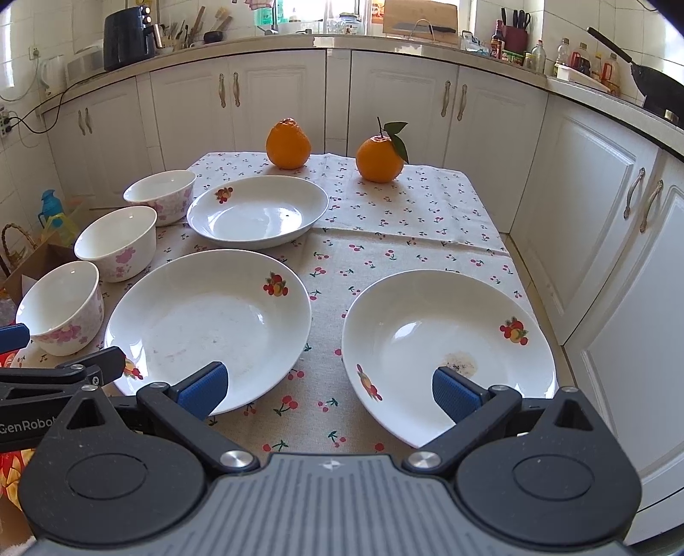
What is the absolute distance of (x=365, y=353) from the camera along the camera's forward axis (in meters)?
0.246

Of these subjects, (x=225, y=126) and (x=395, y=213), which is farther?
(x=225, y=126)

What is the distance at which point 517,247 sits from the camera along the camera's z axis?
1.183 m

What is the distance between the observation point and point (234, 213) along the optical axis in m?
0.419

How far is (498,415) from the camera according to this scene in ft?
0.232

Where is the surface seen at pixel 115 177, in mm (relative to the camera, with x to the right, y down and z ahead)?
(-1111, -598, 1278)

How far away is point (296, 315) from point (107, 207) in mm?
1745

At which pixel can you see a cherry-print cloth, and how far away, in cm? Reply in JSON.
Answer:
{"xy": [406, 252], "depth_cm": 36.9}

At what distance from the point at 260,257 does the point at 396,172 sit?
314 mm

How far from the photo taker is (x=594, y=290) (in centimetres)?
65.9

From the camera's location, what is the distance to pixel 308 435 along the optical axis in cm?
20.6

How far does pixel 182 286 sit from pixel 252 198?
202 millimetres

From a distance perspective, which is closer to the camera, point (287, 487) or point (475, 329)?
point (287, 487)

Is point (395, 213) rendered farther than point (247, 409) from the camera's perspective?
Yes

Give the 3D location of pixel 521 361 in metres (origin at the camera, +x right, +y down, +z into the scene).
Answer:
(0.165, 0.058, 0.237)

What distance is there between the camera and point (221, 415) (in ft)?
0.691

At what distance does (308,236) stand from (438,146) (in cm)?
93.6

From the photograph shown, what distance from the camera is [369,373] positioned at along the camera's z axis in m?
0.236
